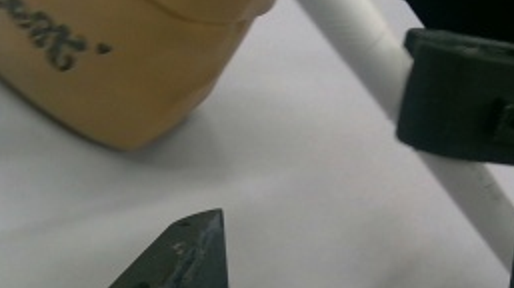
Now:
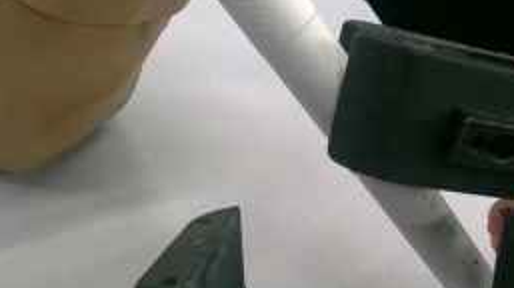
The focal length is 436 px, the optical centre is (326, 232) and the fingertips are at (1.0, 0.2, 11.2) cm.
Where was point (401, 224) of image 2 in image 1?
[452, 193]
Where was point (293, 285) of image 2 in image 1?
[348, 256]
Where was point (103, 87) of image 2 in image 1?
[203, 76]
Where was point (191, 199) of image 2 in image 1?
[261, 178]
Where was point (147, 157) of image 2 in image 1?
[225, 141]
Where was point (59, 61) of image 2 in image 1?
[178, 53]
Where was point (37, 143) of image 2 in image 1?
[149, 123]
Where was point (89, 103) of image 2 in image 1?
[192, 90]
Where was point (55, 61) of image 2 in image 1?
[175, 53]
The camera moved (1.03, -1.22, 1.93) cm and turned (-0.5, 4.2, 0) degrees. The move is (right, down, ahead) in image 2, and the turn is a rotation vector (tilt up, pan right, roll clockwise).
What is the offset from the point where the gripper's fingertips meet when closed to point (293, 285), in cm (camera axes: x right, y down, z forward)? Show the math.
Match in image 1: (348, 256)
Lens distortion: small
Without the rotation = (348, 256) rotated by (0.5, -4.2, 0) degrees = (316, 252)
Shift in y = 252 - 285 = -33 px
Pixels from centre = 252 - 232 = 20 px
Depth = (focal length · move down - pixels from centre · move ahead) / shift = (436 · (-1.22) - 20 · 1.93) / (-33) = (-531.92 - 38.6) / (-33) = -570.52 / (-33) = 17.3 cm
Right of the camera = (x - centre x) · depth / focal length = (293 - 326) · 17.3 / 436 = -1.3 cm
Down from the camera = (y - centre y) · depth / focal length = (285 - 232) · 17.3 / 436 = 2.1 cm
From the fingertips = (right, down, depth) - fingertips = (-1.3, 2.1, 17.3) - (1.0, 0.2, 11.2) = (-2.3, 1.9, 6.1) cm
If I closed now, would that point be between the fingertips? no
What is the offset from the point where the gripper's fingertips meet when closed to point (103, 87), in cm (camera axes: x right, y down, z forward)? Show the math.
Match in image 1: (203, 76)
Lens distortion: small
Without the rotation = (203, 76) rotated by (0.5, -4.2, 0) degrees = (167, 68)
Shift in x = 167 - 103 = 64 px
Pixels from centre = 167 - 326 = -159 px
Depth = (focal length · move right - pixels from centre · move ahead) / shift = (436 · 1.03 - (-159) · 1.93) / 64 = (449.08 - (-306.87)) / 64 = 755.95 / 64 = 11.8 cm
Right of the camera = (x - centre x) · depth / focal length = (103 - 326) · 11.8 / 436 = -6.0 cm
Down from the camera = (y - centre y) · depth / focal length = (87 - 232) · 11.8 / 436 = -3.9 cm
From the fingertips = (right, down, depth) - fingertips = (-6.0, -3.9, 11.8) - (1.0, 0.2, 11.2) = (-7.0, -4.1, 0.6) cm
If I closed now, would that point be between the fingertips? no
